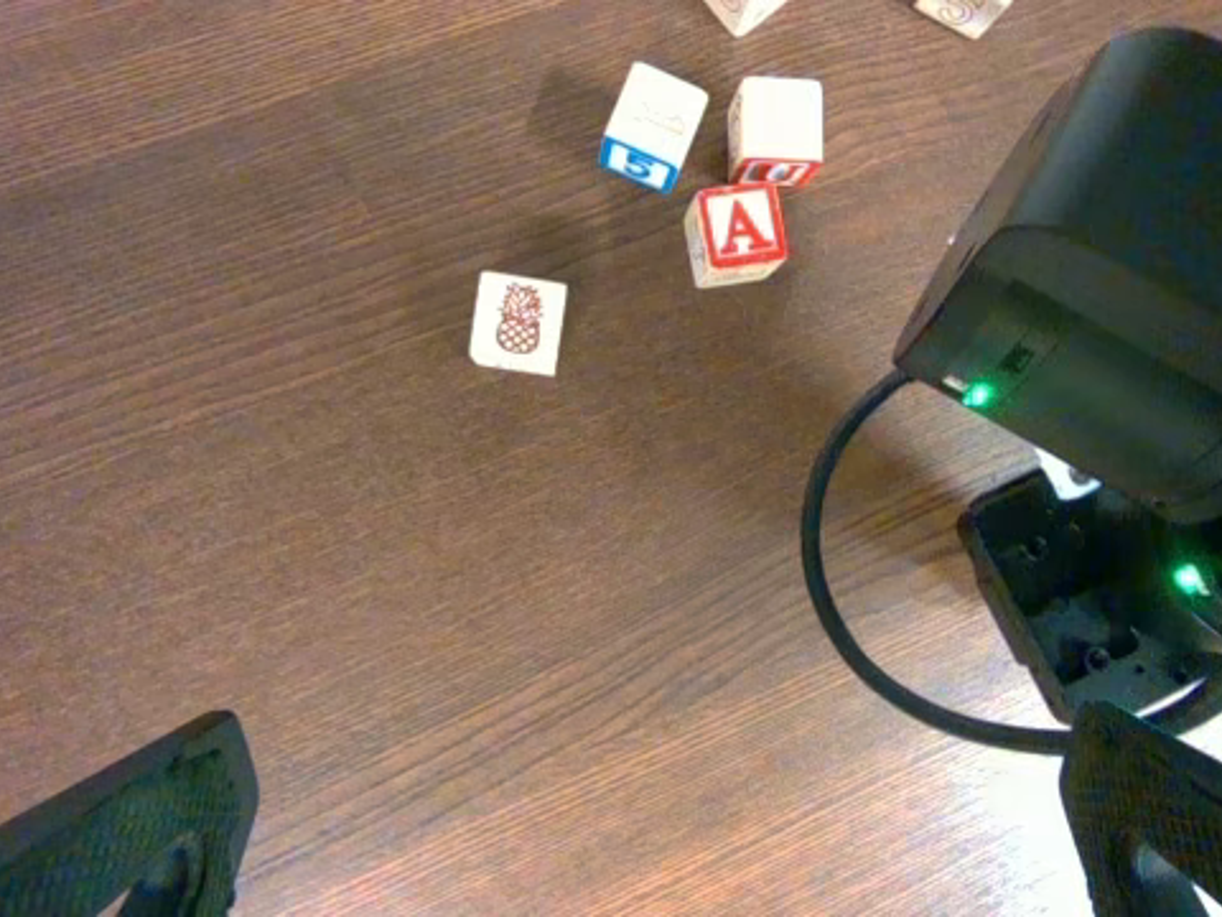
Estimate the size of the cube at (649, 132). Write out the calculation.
Actual span ≈ 4.0 cm
Edge pixels: (630, 180), (673, 76)
Apparent span = √((673 - 630)² + (180 - 76)²) = 113 px
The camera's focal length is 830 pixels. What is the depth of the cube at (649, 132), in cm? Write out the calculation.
Depth = focal length × actual span / apparent span = 830 × 4.0 / 113 = 29.4 cm
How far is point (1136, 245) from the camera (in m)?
0.109
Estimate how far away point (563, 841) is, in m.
0.315
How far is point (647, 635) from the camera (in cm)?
32.2
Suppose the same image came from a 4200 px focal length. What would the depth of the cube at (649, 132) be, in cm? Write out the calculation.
Depth = focal length × actual span / apparent span = 4200 × 4.0 / 113 = 148.7 cm
